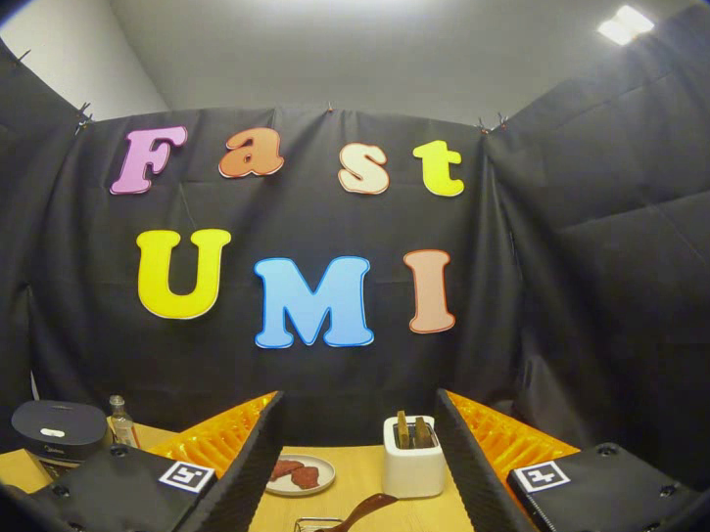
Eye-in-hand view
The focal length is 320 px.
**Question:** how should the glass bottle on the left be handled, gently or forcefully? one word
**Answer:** gently

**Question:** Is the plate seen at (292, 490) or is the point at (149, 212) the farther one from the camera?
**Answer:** the point at (149, 212)

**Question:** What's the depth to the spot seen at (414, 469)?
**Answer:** 0.46 m

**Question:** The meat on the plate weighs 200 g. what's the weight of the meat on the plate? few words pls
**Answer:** 200 g

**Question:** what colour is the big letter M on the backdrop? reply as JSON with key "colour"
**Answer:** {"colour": "blue"}

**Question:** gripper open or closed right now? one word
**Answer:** open

